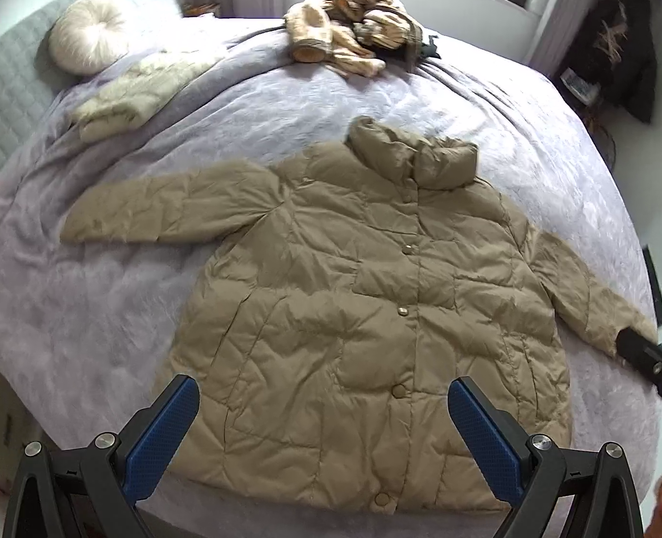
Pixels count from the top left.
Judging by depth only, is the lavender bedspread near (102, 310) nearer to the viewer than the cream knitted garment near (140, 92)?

Yes

